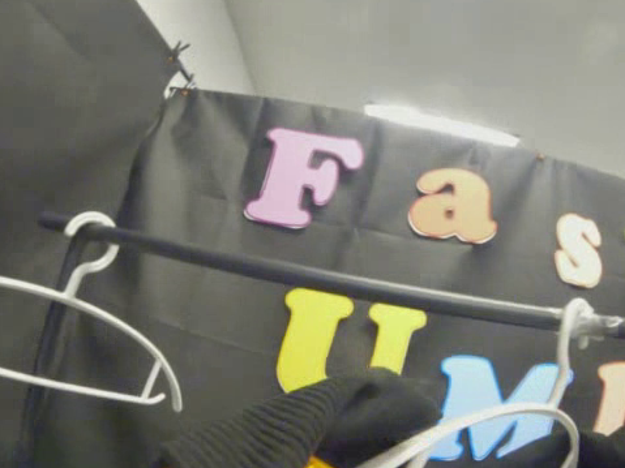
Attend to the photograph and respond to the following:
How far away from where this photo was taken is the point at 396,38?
2.557 meters

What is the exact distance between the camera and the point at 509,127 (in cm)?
296.9

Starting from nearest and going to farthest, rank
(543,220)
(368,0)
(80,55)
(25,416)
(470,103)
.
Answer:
(25,416) → (80,55) → (543,220) → (368,0) → (470,103)

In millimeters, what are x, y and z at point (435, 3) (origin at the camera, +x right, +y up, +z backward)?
(844, 1624, -2181)

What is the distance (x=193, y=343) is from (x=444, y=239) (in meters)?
0.716

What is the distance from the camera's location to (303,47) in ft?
9.362

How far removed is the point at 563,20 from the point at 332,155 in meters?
2.100

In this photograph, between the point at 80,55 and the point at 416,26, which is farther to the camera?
the point at 416,26

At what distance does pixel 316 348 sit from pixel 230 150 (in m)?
0.731

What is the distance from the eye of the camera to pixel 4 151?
2.267 ft

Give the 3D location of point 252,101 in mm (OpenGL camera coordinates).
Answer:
(-198, 528, -1376)

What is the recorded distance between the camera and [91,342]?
89.5 centimetres

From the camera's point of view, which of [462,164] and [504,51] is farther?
[504,51]

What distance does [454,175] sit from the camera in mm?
1185

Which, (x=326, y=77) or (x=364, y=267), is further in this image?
(x=326, y=77)

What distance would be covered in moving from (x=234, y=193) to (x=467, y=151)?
74.0 centimetres

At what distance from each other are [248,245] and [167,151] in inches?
17.66

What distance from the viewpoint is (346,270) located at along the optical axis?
42.02 inches

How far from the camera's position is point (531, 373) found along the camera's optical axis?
0.906 m

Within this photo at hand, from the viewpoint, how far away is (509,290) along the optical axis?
1016 millimetres

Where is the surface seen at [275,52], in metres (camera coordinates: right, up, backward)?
(-0.238, 1.599, -2.957)

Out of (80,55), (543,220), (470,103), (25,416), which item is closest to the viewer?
(25,416)

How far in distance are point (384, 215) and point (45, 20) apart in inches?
41.77
